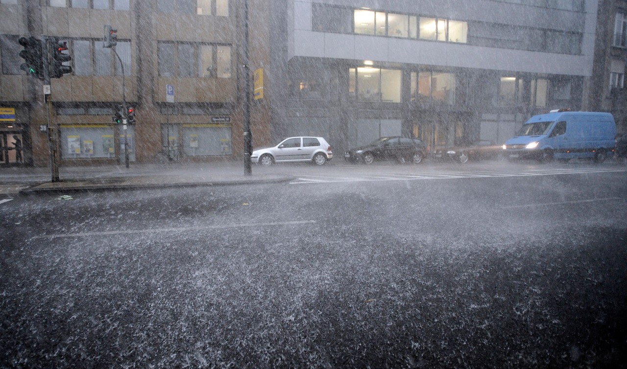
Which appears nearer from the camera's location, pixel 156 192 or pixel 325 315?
pixel 325 315

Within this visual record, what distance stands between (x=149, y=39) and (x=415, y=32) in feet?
55.5

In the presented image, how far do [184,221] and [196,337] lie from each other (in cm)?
356

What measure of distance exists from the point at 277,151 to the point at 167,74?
8.85m

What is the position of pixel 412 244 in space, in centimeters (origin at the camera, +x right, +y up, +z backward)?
(117, -72, -422)

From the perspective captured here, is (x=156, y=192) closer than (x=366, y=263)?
No

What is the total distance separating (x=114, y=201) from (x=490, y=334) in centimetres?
751

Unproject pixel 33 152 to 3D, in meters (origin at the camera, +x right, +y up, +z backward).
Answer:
(-15.96, 1.83, -20.20)

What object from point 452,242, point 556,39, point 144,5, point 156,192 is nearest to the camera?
point 452,242

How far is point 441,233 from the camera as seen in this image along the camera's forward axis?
4.75 metres

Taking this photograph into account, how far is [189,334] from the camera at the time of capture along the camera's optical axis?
7.61ft

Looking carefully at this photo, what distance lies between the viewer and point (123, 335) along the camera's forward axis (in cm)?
231

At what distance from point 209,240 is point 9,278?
1.95 metres

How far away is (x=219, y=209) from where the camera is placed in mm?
6605

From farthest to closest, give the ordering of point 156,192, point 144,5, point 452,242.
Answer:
point 144,5
point 156,192
point 452,242

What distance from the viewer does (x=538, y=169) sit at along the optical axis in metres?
15.1

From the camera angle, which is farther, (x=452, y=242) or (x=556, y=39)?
(x=556, y=39)

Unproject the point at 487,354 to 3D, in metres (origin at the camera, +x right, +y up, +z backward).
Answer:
(1.05, -1.02, -2.13)

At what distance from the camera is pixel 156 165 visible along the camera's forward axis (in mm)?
19953

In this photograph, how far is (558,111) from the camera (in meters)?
18.4

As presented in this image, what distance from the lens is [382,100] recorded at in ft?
82.1

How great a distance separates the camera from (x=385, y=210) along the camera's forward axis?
6.32 meters

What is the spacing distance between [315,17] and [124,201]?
60.5ft
